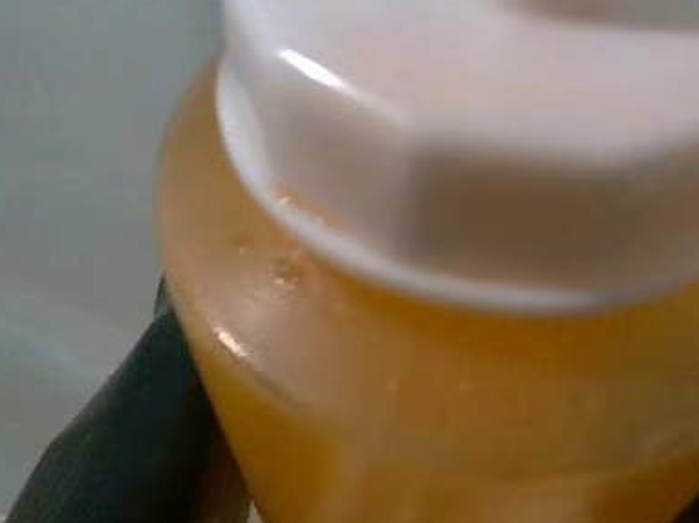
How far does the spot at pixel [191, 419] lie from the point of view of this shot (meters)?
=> 0.064 meters
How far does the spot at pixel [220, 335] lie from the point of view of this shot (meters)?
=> 0.061 meters
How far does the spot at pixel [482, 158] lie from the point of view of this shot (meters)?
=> 0.076 meters
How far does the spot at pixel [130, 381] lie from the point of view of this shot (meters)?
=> 0.064 meters
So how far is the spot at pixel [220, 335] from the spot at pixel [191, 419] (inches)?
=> 0.3 inches
